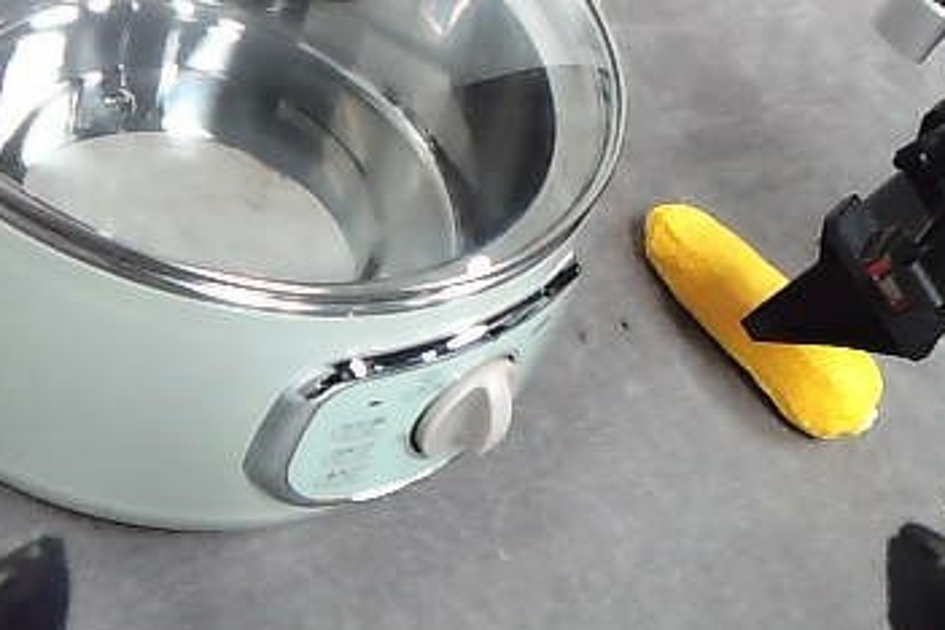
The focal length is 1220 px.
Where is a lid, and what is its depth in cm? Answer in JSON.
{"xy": [181, 6], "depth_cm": 45.2}
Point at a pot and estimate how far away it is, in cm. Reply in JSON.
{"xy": [211, 114], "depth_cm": 49.2}
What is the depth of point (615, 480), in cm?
48.4
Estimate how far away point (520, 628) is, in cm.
42.8
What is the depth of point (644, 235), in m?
0.568
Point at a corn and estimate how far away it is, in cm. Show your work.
Location: (827, 389)
Opposite edges: (646, 215), (869, 425)
Apparent span = √((869 - 646)² + (425 - 215)²) = 306 px
Actual span ≈ 13.5 cm
Distance from the camera = focal length · actual span / apparent span = 1220 · 13.5 / 306 = 53.8 cm
